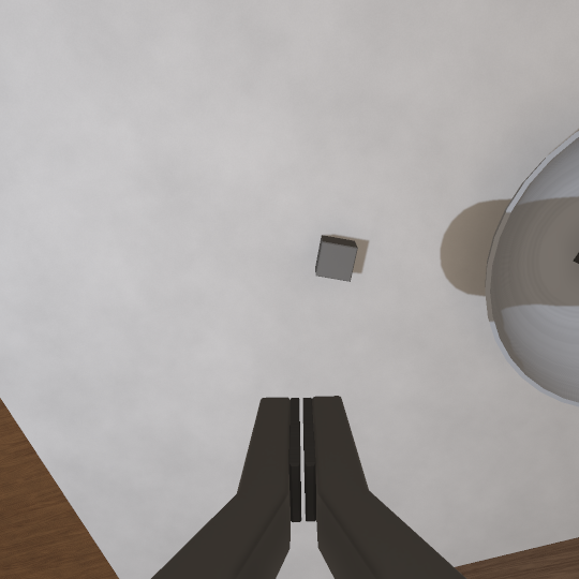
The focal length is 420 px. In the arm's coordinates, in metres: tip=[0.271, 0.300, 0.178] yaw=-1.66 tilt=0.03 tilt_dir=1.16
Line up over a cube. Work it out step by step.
Cube: at (336, 258)
Spot straight below the gripper: (306, 244)
Error right in the picture ≈ 0.019 m
Error up in the picture ≈ -0.004 m
Picture right, in the arm's axes = (cos(yaw), sin(yaw)) = (cos(-1.66), sin(-1.66)) = (-0.089, -0.996)
Picture up, in the arm's axes = (-sin(yaw), cos(yaw)) = (0.996, -0.089)
Move = error right × picture right + error up × picture up = 0.019 × (-0.089, -0.996) + (-0.004) × (0.996, -0.089) = (-0.006, -0.019) m
Target = tip + move = (0.271, 0.300) + (-0.006, -0.019) = (0.265, 0.281) m
Distance to move = √((-0.006)² + (-0.019)²) = 0.01992 m
Already lined up (within 0.02 m)? 0.01992 < 0.02, so yes
